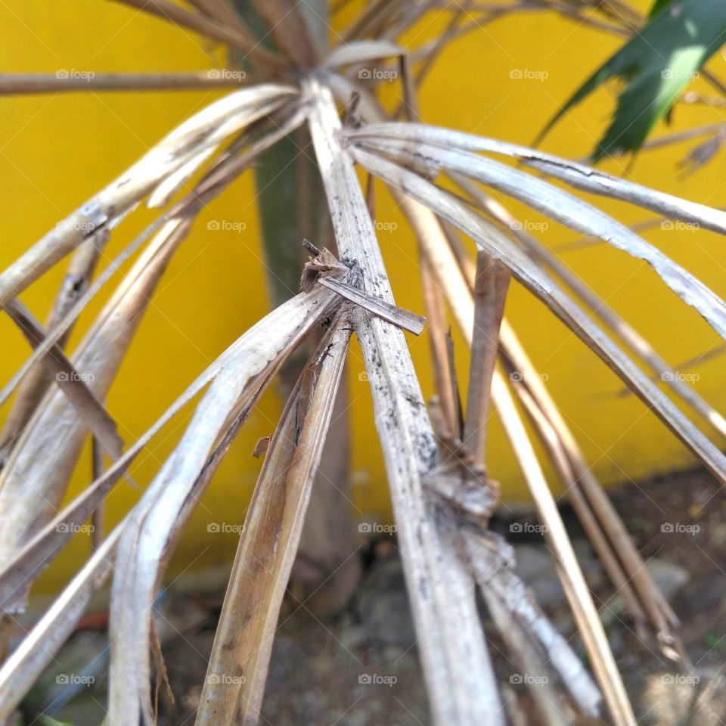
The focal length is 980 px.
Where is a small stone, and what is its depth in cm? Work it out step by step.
Location: (386, 606)
Edge pixels: (380, 563), (392, 644)
Apparent size = √((392 − 380)² + (644 − 563)²) = 82 px
Physical size ≈ 9.0 cm
Distance from the camera = focal length × physical size ÷ apparent size = 980 × 9.0 ÷ 82 = 107.6 cm
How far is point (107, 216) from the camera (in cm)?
61.9
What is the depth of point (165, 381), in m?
1.032
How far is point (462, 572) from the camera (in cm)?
44.5
